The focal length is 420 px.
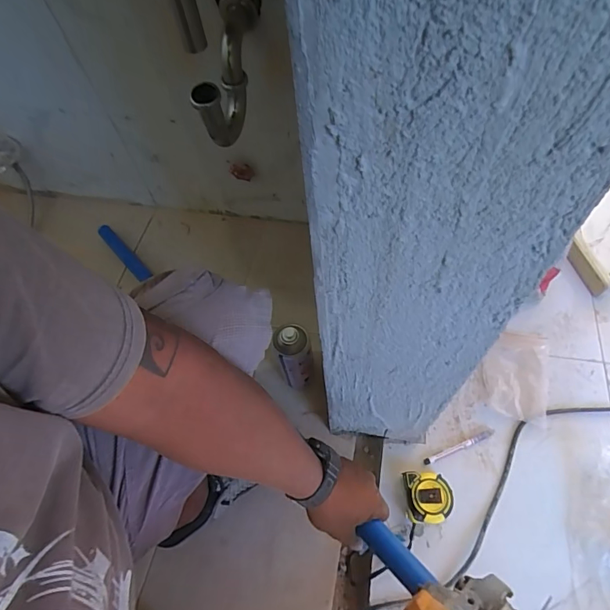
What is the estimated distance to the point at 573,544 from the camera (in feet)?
2.06

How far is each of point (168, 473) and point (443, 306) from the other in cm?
31.2

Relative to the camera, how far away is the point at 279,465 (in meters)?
0.40

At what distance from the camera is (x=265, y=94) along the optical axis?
727mm

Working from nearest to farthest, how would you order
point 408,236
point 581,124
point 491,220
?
point 581,124
point 491,220
point 408,236

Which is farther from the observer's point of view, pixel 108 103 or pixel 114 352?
pixel 108 103

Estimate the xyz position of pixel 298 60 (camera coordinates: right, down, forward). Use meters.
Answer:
(-0.003, -0.103, 0.175)

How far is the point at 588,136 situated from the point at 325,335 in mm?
274

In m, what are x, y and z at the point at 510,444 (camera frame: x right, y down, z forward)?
(0.347, 0.235, 0.704)

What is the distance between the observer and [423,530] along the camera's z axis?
65.8 centimetres

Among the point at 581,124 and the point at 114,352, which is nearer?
the point at 581,124

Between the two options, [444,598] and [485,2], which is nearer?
[485,2]

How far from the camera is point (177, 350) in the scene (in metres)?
0.32

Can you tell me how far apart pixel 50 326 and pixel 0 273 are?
0.04m

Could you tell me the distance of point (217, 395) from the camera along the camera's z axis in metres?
0.34

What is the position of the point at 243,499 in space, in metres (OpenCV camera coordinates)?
(-0.105, 0.336, 0.722)

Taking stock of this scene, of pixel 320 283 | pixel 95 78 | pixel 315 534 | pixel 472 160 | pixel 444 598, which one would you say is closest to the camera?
pixel 472 160

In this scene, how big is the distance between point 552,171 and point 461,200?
1.72 inches

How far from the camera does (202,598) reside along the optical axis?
26.17 inches

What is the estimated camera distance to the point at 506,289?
11.48 inches

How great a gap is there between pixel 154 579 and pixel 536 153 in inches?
30.81

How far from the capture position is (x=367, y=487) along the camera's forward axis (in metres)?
0.51

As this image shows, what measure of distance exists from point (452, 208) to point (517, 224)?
39 millimetres
